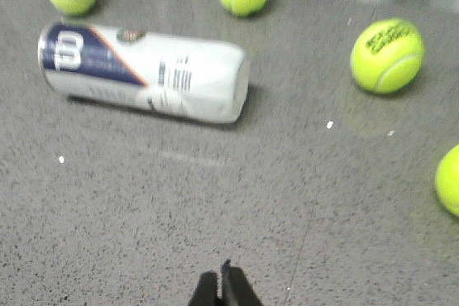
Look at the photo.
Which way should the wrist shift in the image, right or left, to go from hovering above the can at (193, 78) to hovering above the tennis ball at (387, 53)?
right
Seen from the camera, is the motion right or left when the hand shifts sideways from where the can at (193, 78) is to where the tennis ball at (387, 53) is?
right
